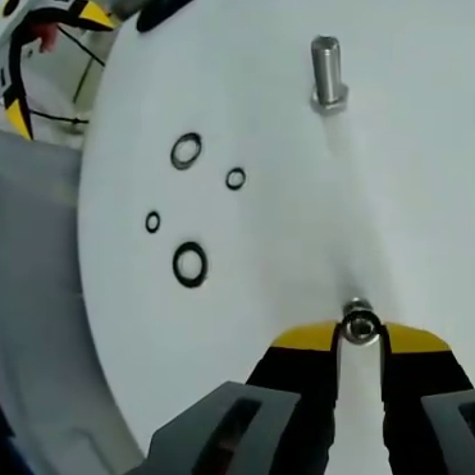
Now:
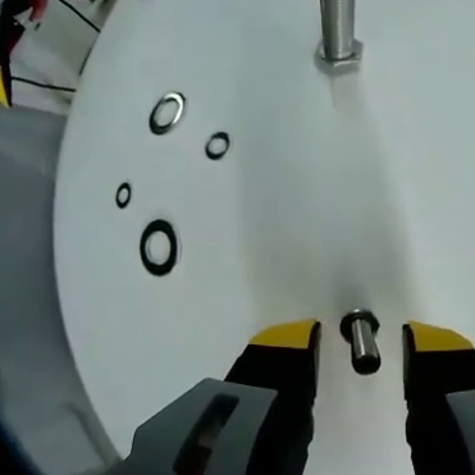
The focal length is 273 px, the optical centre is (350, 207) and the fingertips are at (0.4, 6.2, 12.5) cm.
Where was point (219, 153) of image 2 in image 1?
[237, 185]
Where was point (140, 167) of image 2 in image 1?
[165, 197]
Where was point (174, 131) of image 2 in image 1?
[195, 166]
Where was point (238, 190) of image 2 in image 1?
[255, 216]
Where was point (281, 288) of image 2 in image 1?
[295, 297]
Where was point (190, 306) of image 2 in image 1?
[220, 313]
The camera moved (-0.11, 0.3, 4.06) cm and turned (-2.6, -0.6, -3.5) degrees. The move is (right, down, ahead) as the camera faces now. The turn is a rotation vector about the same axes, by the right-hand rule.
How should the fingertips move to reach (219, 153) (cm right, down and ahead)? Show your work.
Same point in image 1: (237, 185)
Lens distortion: too large to triangulate
Depth by eye ~ 15.2 cm
Right of the camera ~ -8.1 cm
Down from the camera ~ -3.3 cm
From the fingertips = (right, down, depth) - fingertips = (-8.1, -3.3, 15.2) - (0.4, 6.2, 12.5) = (-8.5, -9.5, 2.7) cm
If I closed now, would that point be between the fingertips? no
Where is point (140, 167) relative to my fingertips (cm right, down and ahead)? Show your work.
Same point in image 1: (165, 197)
Lens distortion: too large to triangulate
Depth by eye ~ 14.9 cm
Right of the camera ~ -14.9 cm
Down from the camera ~ -2.8 cm
From the fingertips = (right, down, depth) - fingertips = (-14.9, -2.8, 14.9) - (0.4, 6.2, 12.5) = (-15.3, -9.0, 2.4) cm
If I closed now, would that point be between the fingertips? no
